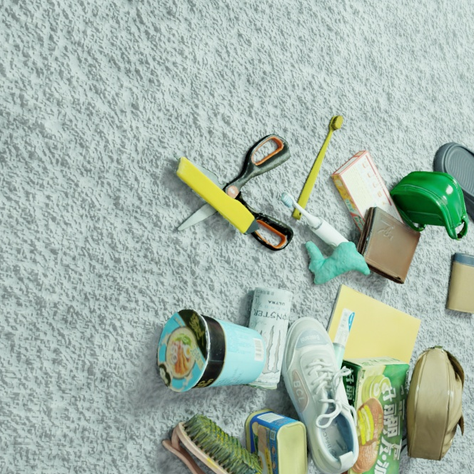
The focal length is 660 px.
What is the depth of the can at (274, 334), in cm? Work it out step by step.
Edges: (273, 288), (258, 387)
Real size across the view ≈ 14.9 cm
Size in pixels = sqrt((273 - 258)^2 + (387 - 288)^2) = 100 px
Distance from the camera = focal length * real size / size in pixels = 660 * 14.9 / 100 = 98.3 cm
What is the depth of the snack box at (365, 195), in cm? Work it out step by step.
Edges: (362, 150), (399, 220)
Real size across the view ≈ 13.6 cm
Size in pixels = sqrt((399 - 362)^2 + (220 - 150)^2) = 79 px
Distance from the camera = focal length * real size / size in pixels = 660 * 13.6 / 79 = 113.6 cm
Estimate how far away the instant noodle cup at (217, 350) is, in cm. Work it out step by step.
Edges: (157, 350), (265, 350)
Real size across the view ≈ 14.9 cm
Size in pixels = 265 - 157 = 108 px
Distance from the camera = focal length * real size / size in pixels = 660 * 14.9 / 108 = 91.1 cm
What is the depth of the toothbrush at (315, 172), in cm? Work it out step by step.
Edges: (338, 115), (295, 219)
Real size across the view ≈ 18.1 cm
Size in pixels = sqrt((338 - 295)^2 + (219 - 115)^2) = 113 px
Distance from the camera = focal length * real size / size in pixels = 660 * 18.1 / 113 = 105.7 cm
